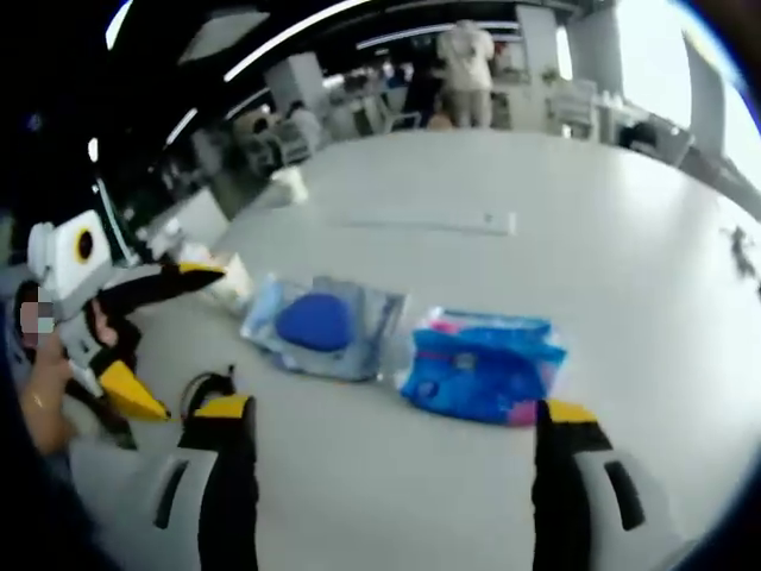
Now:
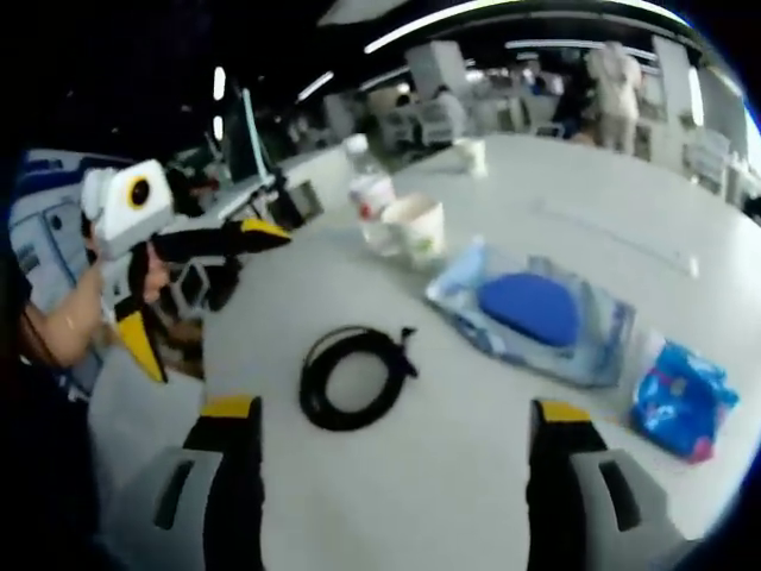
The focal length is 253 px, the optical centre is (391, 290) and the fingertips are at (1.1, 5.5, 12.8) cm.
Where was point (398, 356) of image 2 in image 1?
[230, 389]
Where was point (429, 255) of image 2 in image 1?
[240, 300]
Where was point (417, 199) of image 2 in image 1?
[224, 256]
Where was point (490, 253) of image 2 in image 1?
[284, 285]
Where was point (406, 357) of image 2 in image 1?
[234, 389]
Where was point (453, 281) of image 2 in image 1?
[257, 318]
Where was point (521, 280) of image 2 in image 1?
[305, 302]
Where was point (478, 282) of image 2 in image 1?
[276, 313]
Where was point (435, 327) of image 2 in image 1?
[251, 359]
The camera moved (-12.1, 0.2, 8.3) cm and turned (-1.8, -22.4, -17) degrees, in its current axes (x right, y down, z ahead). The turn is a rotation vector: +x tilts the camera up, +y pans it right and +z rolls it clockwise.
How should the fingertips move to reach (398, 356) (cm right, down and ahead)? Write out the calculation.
In image 1: (230, 389)
Lens distortion: too large to triangulate
Estimated depth ≈ 22.2 cm
Right of the camera = (x − centre x) × depth ÷ focal length = (398 − 391) × 22.2 ÷ 253 = 0.6 cm
Down from the camera = (y − centre y) × depth ÷ focal length = (356 − 290) × 22.2 ÷ 253 = 5.8 cm
Offset = (right, down, depth) − fingertips = (0.6, 5.8, 22.2) − (1.1, 5.5, 12.8) = (-0.5, 0.3, 9.4) cm
Would the fingertips close on that exact spot? no
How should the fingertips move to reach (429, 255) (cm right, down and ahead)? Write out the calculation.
In image 1: (240, 300)
Lens distortion: too large to triangulate
Estimated depth ≈ 29.9 cm
Right of the camera ≈ 4.6 cm
Down from the camera ≈ -4.3 cm
Offset = (right, down, depth) − fingertips = (4.6, -4.3, 29.9) − (1.1, 5.5, 12.8) = (3.5, -9.8, 17.1) cm
Would the fingertips close on that exact spot? no
